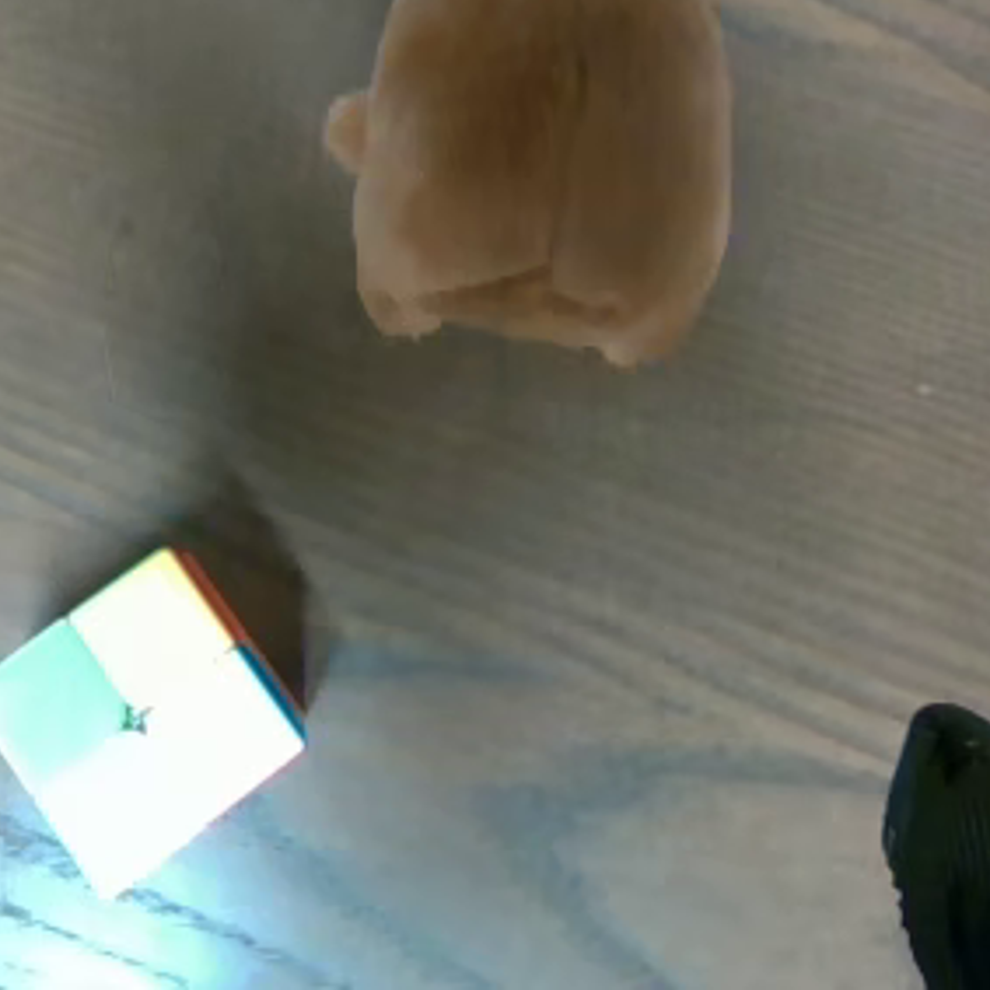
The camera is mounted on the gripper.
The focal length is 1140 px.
Q1. If a laser pointer held at the plush put its dot on the small multicoloured cube at pixel (138, 711), in which direction across the image was it shining, right or left?
1) right 2) left
A1. 2)

Q2. If motion from the plush's position to the small multicoloured cube at pixel (138, 711)'s position continued one more equal step, would it end up to the left or right of the small multicoloured cube at pixel (138, 711)?
1) right 2) left
A2. 2)

